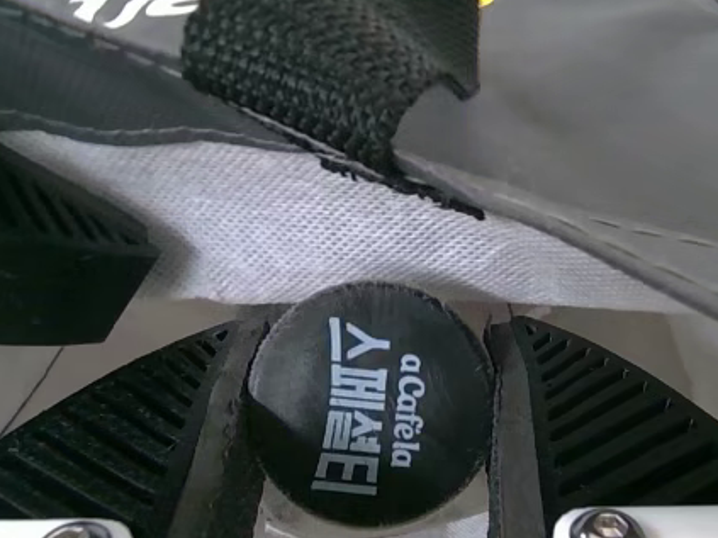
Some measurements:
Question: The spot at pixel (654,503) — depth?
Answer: Approximately 71 millimeters.

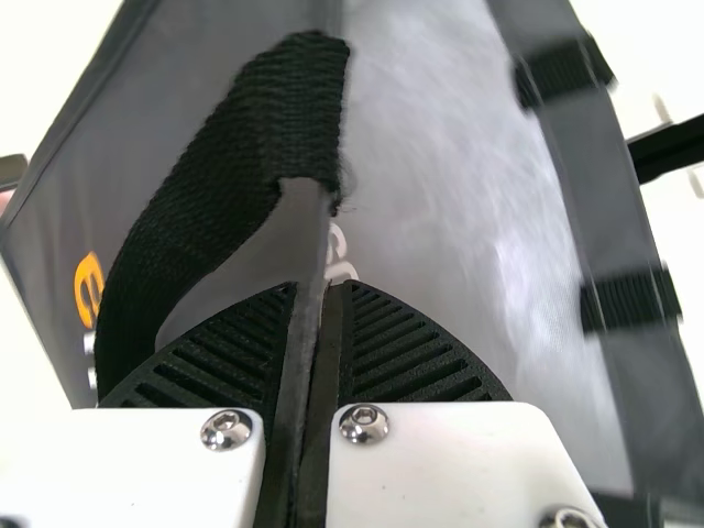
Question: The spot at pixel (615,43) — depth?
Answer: Approximately 358 millimeters.

